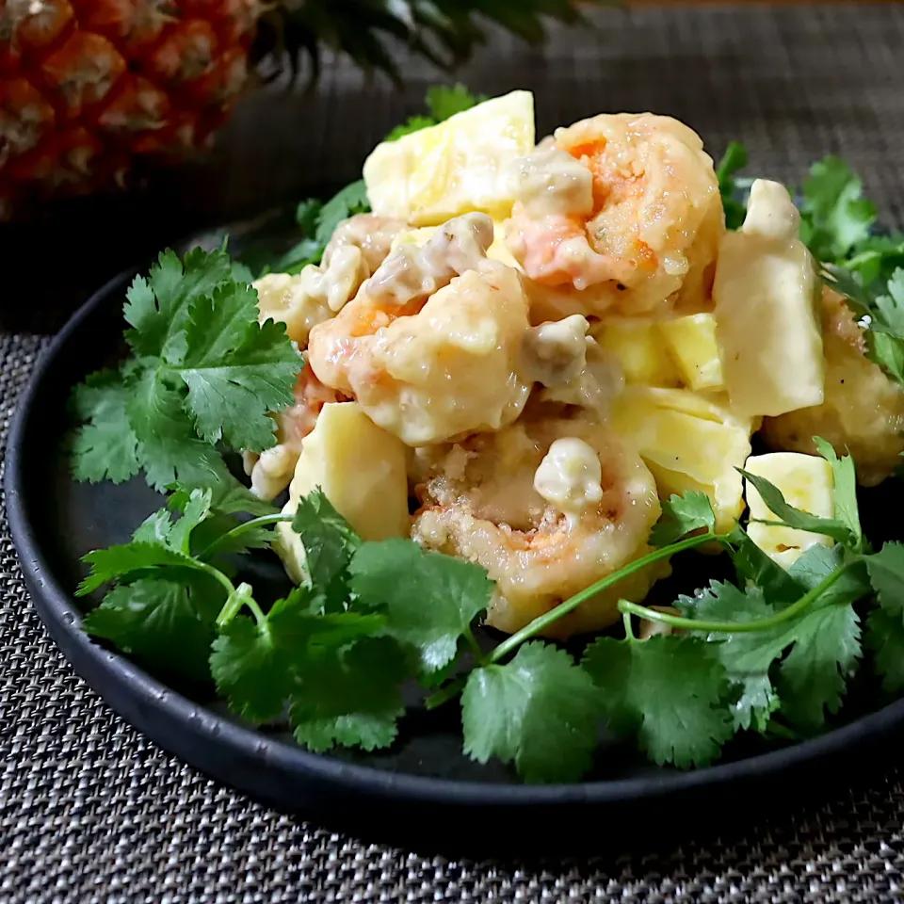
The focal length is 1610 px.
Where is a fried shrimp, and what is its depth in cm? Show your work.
Location: (541, 516)
Edge pixels: (411, 473), (668, 567)
Span in pixels = √((668 - 411)² + (567 - 473)²) = 274 px
Real span ≈ 5.4 cm
Distance = focal length · real span / span in pixels = 1610 · 5.4 / 274 = 31.7 cm
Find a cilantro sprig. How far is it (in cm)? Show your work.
Location: (185, 380)
Edge pixels: (120, 482), (244, 282)
Span in pixels = √((244 - 120)² + (482 - 282)²) = 235 px
Real span ≈ 5.0 cm
Distance = focal length · real span / span in pixels = 1610 · 5.0 / 235 = 34.3 cm
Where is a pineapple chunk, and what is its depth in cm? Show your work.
Location: (769, 309)
Edge pixels: (762, 179), (773, 416)
Span in pixels = √((773 - 762)² + (416 - 179)²) = 237 px
Real span ≈ 5.0 cm
Distance = focal length · real span / span in pixels = 1610 · 5.0 / 237 = 34.0 cm
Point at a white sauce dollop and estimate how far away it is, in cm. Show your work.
Location: (570, 477)
Edge pixels: (566, 437), (573, 525)
Span in pixels = √((573 - 566)² + (525 - 437)²) = 88 px
Real span ≈ 1.7 cm
Distance = focal length · real span / span in pixels = 1610 · 1.7 / 88 = 31.1 cm
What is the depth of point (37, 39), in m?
0.39
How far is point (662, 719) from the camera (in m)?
0.28
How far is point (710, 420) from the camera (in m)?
0.34
